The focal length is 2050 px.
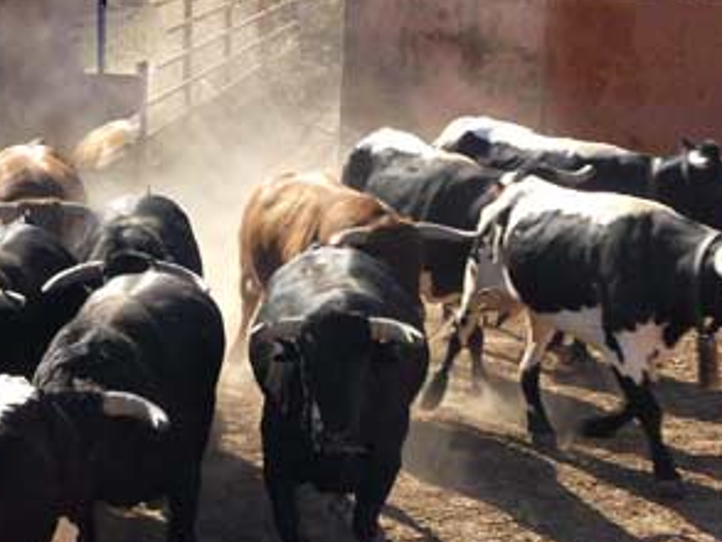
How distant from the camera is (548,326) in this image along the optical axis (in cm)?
1128

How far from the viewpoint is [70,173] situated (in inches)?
495

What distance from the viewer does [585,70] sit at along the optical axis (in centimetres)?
1614

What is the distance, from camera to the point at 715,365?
11.0m

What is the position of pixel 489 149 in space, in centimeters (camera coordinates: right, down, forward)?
(86, -82, 1385)

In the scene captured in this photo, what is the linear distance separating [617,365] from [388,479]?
215 cm

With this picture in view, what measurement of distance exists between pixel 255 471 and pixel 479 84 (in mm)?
6798

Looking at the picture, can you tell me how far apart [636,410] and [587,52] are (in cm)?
619

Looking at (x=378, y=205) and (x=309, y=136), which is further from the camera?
(x=309, y=136)

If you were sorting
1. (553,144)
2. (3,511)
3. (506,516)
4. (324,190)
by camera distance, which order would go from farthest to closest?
(553,144)
(324,190)
(506,516)
(3,511)

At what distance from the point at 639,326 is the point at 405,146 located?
303cm

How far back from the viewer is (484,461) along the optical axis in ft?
35.1

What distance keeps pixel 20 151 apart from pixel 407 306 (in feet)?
13.2

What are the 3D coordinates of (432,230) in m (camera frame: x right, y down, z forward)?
(0.39, -0.22, 11.39)

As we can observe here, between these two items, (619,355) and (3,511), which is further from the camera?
(619,355)

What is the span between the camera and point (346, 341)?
855 cm

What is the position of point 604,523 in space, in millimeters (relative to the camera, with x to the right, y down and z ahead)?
(1160, 1202, 9759)

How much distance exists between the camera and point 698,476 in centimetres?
1053

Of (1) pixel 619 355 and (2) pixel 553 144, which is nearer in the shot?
(1) pixel 619 355

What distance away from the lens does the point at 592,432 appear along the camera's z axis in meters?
11.1

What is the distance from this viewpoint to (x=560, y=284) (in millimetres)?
10877

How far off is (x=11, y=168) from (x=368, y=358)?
430 centimetres

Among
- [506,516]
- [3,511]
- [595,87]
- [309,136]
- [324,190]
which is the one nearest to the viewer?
[3,511]
